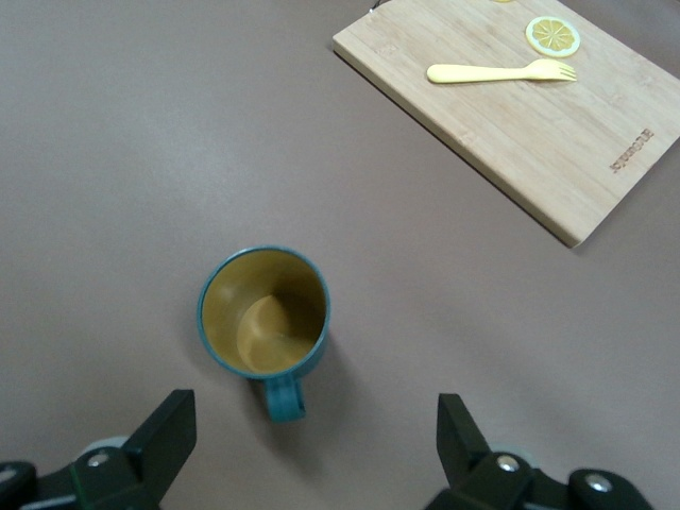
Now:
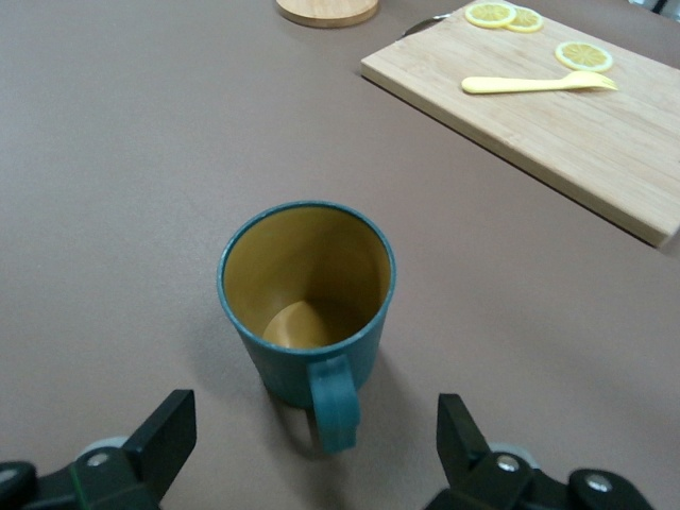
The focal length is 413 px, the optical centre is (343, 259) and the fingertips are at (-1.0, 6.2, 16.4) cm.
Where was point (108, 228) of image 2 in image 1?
[101, 219]
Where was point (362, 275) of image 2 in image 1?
[314, 290]
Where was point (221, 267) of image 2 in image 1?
[200, 301]
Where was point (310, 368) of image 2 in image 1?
[266, 383]
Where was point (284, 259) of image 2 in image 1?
[251, 277]
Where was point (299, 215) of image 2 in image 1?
[260, 254]
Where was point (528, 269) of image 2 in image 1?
[462, 267]
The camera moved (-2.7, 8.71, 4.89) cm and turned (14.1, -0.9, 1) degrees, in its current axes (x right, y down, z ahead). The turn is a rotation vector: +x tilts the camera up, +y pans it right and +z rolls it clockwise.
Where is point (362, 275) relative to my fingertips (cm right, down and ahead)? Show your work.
Match in image 1: (314, 290)
Lens distortion: small
Without the rotation = (314, 290) rotated by (-14.1, 0.9, -1) degrees = (321, 397)
Shift in y = 397 - 275 = 122 px
Pixels from centre = 397 - 259 = 138 px
Depth = (focal length × move down - pixels from centre × move ahead) / shift = (413 × 8.71 - 138 × 4.89) / 122 = (3597.23 - 674.82) / 122 = 2922.41 / 122 = 24.0 cm
Right of the camera = (x - centre x) × depth / focal length = (362 - 343) × 24.0 / 413 = 1.1 cm
Down from the camera = (y - centre y) × depth / focal length = (275 - 259) × 24.0 / 413 = 0.9 cm
From the fingertips = (right, down, depth) - fingertips = (1.1, 0.9, 24.0) - (-1.0, 6.2, 16.4) = (2.1, -5.3, 7.6) cm
Between the fingers? no
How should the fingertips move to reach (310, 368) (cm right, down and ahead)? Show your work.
Match in image 1: (266, 383)
Lens distortion: small
Without the rotation = (266, 383) rotated by (-14.1, 0.9, -1) degrees = (268, 506)
Shift in y = 506 - 368 = 138 px
Pixels from centre = 506 - 259 = 247 px
Depth = (focal length × move down - pixels from centre × move ahead) / shift = (413 × 8.71 - 247 × 4.89) / 138 = (3597.23 - 1207.83) / 138 = 2389.4 / 138 = 17.3 cm
Right of the camera = (x - centre x) × depth / focal length = (310 - 343) × 17.3 / 413 = -1.4 cm
Down from the camera = (y - centre y) × depth / focal length = (368 - 259) × 17.3 / 413 = 4.6 cm
From the fingertips = (right, down, depth) - fingertips = (-1.4, 4.6, 17.3) - (-1.0, 6.2, 16.4) = (-0.4, -1.6, 0.9) cm
Between the fingers? maybe
